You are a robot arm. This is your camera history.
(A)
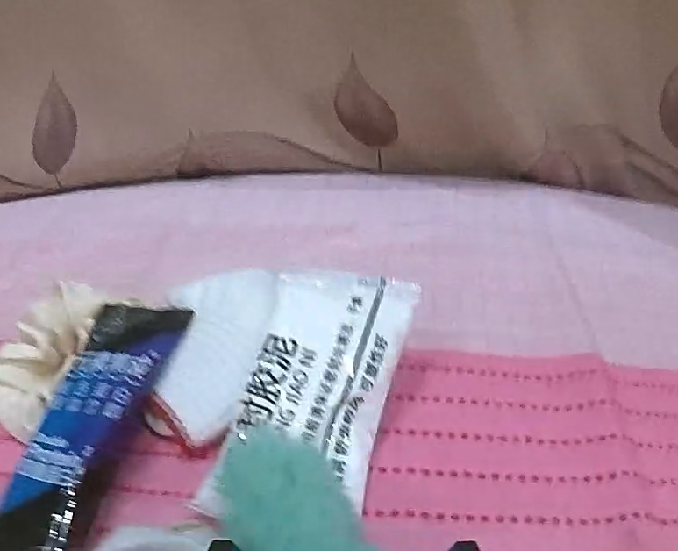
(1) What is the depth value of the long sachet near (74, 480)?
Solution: 0.168m
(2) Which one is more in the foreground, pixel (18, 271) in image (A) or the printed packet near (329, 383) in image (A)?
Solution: The printed packet near (329, 383) in image (A)
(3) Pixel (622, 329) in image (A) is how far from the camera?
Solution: 0.269m
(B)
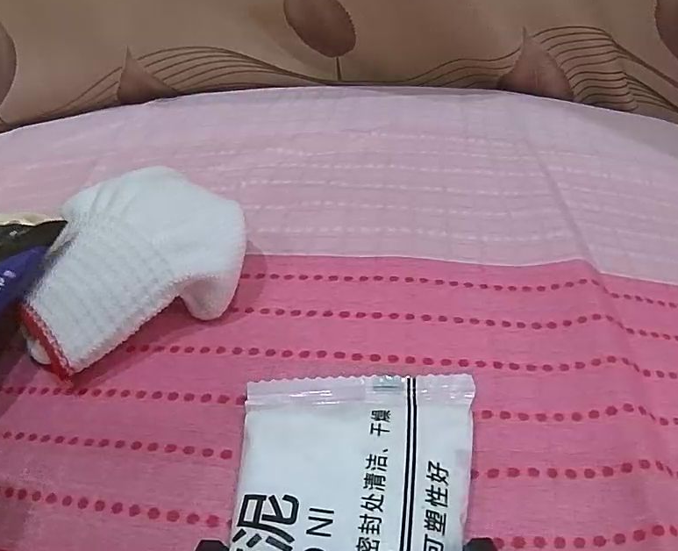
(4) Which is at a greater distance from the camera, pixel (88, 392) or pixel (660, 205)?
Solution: Pixel (660, 205)
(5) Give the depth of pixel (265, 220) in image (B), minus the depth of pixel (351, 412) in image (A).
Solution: 0.038m
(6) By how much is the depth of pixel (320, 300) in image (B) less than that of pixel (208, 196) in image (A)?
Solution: 0.234m
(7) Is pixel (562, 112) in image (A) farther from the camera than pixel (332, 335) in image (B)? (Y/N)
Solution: Y
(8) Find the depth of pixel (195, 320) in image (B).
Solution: 0.182m
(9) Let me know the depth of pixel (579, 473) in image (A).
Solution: 0.188m
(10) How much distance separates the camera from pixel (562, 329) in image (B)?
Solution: 0.173m
